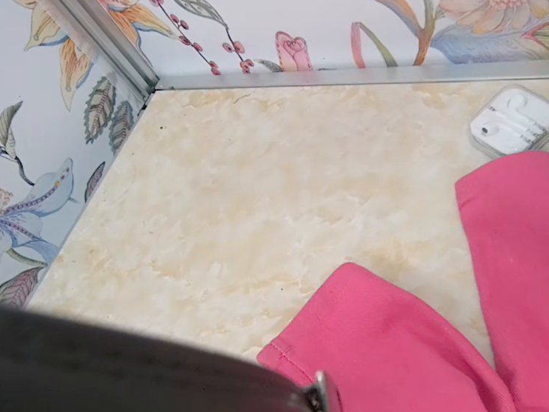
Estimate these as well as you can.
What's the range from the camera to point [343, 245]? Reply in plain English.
The distance from the camera to point [343, 245] comes out to 438 mm.
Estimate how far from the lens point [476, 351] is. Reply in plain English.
From the lens, point [476, 351] is about 304 mm away.
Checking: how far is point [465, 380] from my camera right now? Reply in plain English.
The distance from the camera to point [465, 380] is 290 mm.
